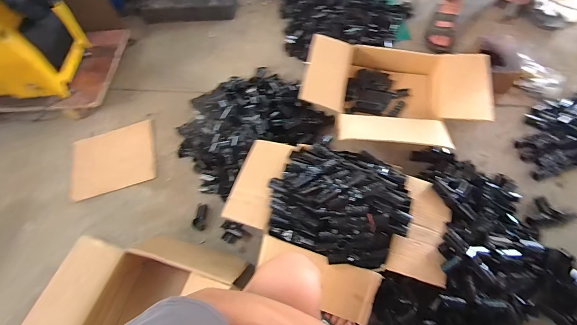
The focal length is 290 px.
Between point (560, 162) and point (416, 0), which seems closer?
point (560, 162)

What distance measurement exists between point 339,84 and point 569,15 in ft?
3.652

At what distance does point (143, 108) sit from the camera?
121.9 centimetres

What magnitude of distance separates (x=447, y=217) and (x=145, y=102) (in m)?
1.181

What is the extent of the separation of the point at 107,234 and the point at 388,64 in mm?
1108

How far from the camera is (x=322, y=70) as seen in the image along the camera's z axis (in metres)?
0.935

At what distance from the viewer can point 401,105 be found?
3.424 feet

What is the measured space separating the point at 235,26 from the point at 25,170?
1044 millimetres

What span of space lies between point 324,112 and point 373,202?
1.539 feet

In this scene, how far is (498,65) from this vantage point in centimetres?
108.4

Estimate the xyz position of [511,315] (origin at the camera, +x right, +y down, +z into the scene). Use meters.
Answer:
(0.495, 0.340, 0.648)

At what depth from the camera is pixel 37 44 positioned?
3.234 ft

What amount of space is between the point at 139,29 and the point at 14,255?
990 millimetres

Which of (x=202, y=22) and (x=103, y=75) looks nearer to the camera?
(x=103, y=75)

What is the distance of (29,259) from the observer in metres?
0.943

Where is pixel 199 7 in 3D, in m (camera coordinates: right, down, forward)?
(-0.416, -0.724, 1.364)

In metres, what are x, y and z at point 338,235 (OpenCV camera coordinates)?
(0.120, 0.174, 0.691)

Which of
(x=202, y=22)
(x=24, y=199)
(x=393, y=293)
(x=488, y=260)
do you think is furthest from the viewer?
(x=202, y=22)

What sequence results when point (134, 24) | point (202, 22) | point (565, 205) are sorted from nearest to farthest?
1. point (565, 205)
2. point (134, 24)
3. point (202, 22)

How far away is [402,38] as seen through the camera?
4.328 ft

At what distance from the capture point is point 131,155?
1060 millimetres

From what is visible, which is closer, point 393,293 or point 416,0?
point 393,293

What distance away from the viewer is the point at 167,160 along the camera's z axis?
3.400 ft
